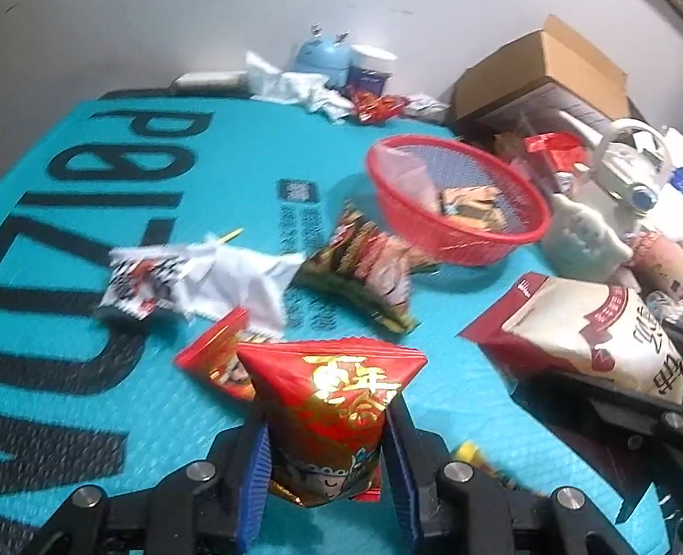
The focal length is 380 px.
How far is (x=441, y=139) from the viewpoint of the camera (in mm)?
393

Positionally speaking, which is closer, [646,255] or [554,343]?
[554,343]

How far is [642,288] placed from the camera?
1.335ft

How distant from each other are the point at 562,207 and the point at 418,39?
413 mm

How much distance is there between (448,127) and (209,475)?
2.121 feet

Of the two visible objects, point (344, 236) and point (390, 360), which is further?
point (344, 236)

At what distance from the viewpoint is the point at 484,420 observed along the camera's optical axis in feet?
0.745

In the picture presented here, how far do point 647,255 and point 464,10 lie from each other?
0.489 meters

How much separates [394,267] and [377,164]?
0.384 ft

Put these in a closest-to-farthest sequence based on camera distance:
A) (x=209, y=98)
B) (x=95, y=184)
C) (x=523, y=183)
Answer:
(x=95, y=184), (x=523, y=183), (x=209, y=98)

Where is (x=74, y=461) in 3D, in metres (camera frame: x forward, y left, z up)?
(0.147, 0.139, -0.094)

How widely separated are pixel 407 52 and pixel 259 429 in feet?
2.159

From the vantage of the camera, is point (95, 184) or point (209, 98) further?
point (209, 98)

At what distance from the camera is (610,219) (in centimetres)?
30.4

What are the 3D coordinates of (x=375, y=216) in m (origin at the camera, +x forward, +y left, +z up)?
(0.362, -0.033, 0.058)

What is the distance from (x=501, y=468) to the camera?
203mm

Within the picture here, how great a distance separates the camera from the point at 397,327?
253 mm

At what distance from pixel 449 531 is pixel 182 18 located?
0.669 metres

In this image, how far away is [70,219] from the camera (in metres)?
0.267

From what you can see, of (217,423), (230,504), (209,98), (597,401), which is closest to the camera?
(230,504)

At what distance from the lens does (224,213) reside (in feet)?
1.031

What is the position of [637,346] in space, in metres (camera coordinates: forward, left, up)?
(0.092, -0.093, -0.020)

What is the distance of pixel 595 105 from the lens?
1.465 ft
